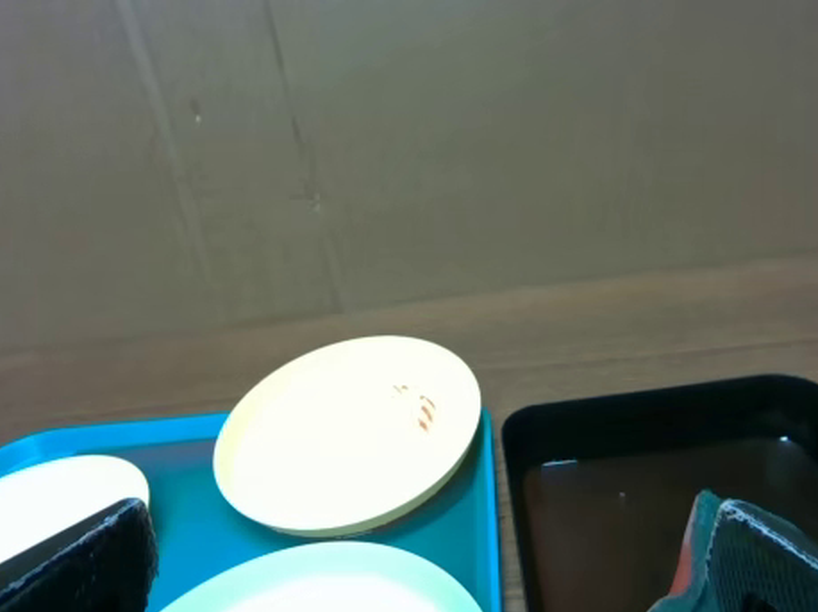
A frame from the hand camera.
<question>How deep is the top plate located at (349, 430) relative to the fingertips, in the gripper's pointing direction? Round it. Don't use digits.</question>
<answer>twenty-eight centimetres</answer>
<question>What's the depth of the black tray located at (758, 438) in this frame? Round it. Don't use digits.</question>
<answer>thirty-six centimetres</answer>
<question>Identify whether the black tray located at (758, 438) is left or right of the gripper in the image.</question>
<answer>right</answer>
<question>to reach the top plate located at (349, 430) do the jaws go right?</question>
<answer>nope</answer>
